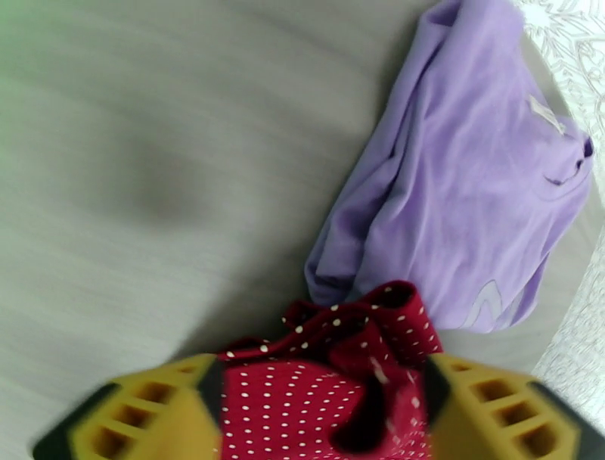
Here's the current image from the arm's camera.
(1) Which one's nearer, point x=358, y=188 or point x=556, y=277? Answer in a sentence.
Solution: That's point x=358, y=188.
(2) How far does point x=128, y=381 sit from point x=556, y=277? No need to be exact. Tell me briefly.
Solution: About 51 centimetres apart.
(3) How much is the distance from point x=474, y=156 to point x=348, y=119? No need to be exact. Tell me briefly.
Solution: Around 7 centimetres.
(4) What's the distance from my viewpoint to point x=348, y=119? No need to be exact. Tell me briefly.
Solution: Roughly 13 centimetres from the viewpoint.
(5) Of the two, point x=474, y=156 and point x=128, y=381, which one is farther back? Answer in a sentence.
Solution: Point x=474, y=156 is the farther one.
